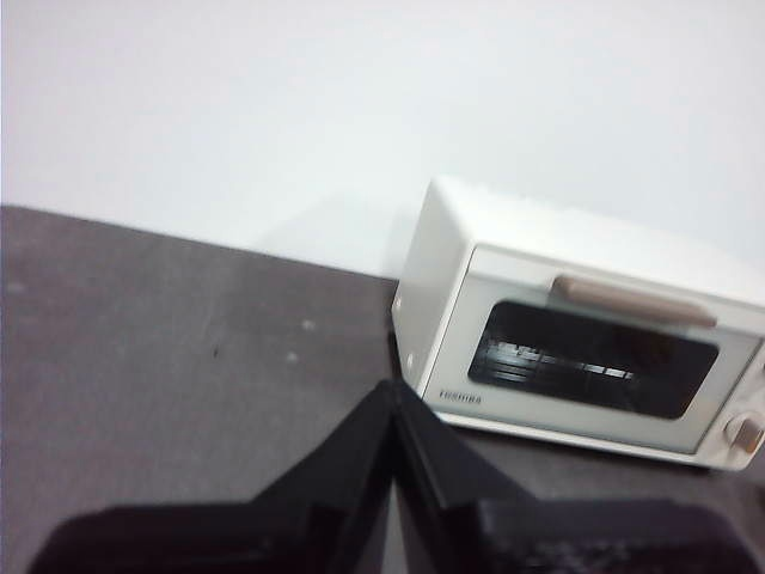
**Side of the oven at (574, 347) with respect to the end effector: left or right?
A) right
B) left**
A)

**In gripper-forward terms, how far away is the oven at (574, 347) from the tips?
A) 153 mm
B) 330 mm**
B)

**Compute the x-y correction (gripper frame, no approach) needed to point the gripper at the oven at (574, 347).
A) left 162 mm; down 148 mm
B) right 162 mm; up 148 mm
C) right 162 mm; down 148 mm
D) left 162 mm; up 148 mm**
C)

